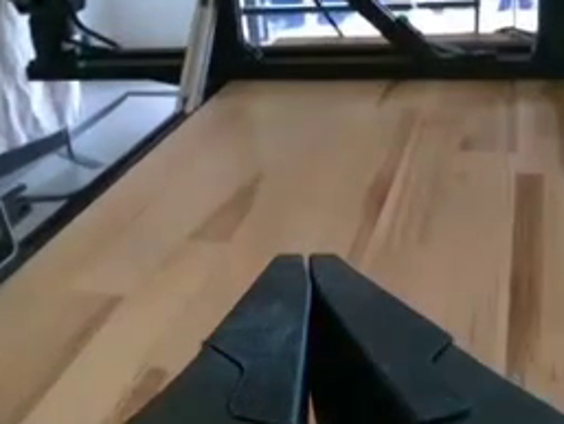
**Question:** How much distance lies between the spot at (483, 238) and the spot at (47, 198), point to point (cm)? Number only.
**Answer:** 31.9

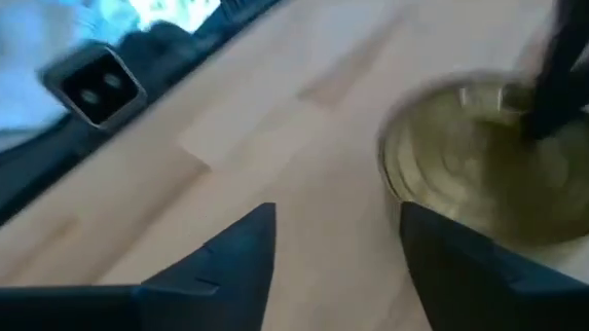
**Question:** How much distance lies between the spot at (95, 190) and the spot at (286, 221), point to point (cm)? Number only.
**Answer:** 13.4

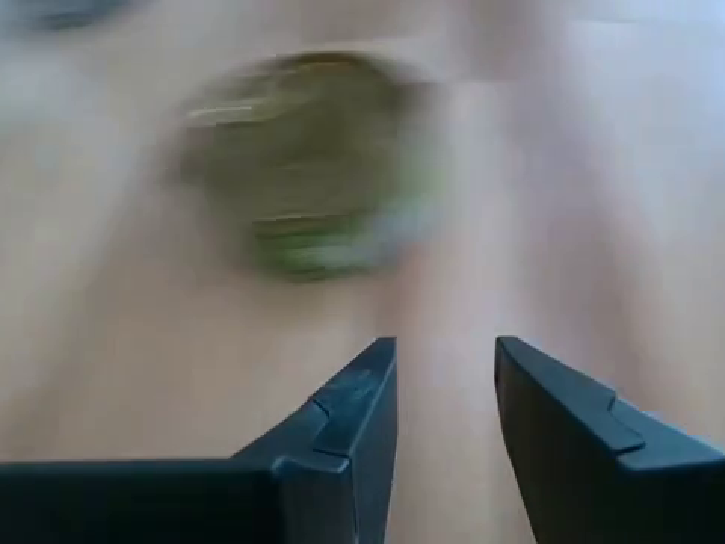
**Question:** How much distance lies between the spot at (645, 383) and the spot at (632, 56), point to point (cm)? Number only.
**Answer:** 15.9

